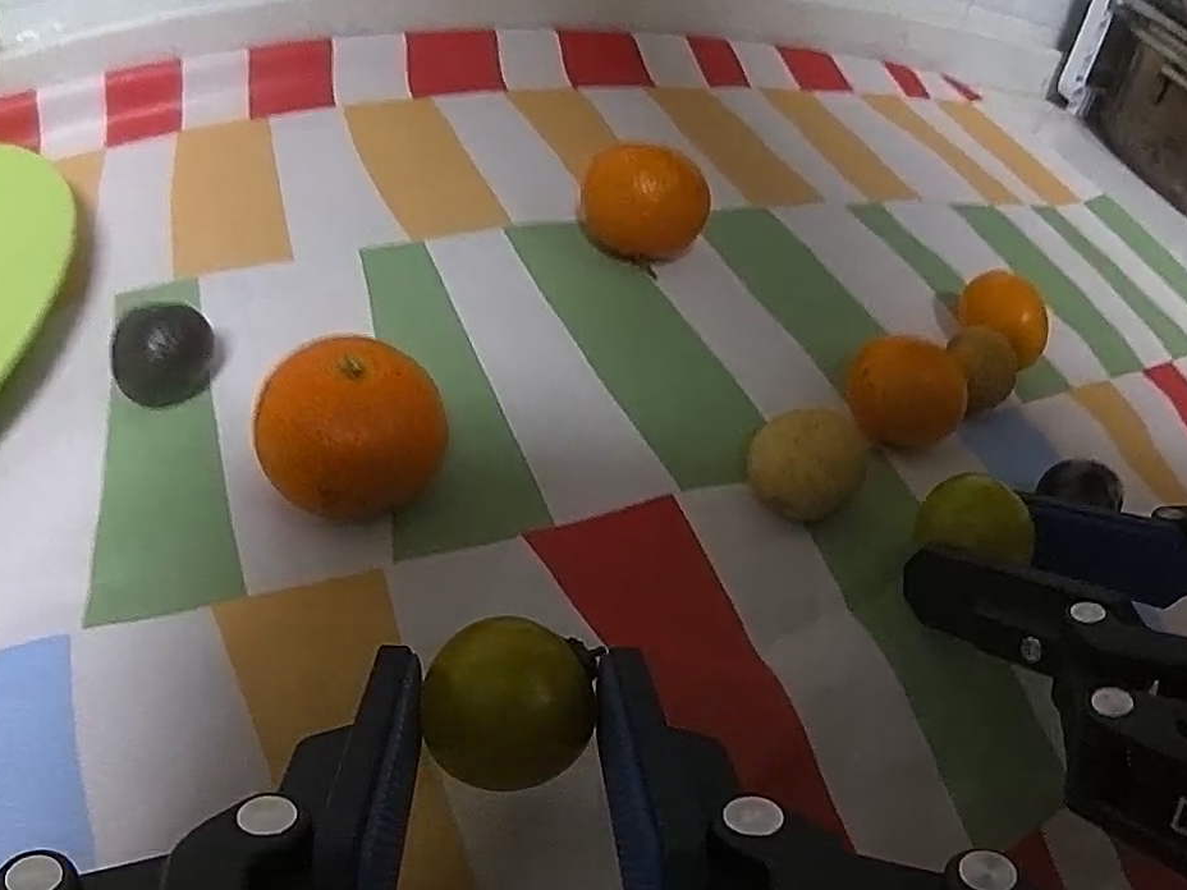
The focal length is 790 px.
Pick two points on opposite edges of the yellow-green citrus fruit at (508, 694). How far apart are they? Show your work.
True size: about 2.8 cm
Edges: (508, 616), (508, 792)
Size in pixels = 792 - 616 = 176 px
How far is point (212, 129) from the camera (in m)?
0.288
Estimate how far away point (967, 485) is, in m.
0.162
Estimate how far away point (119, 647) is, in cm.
14.7
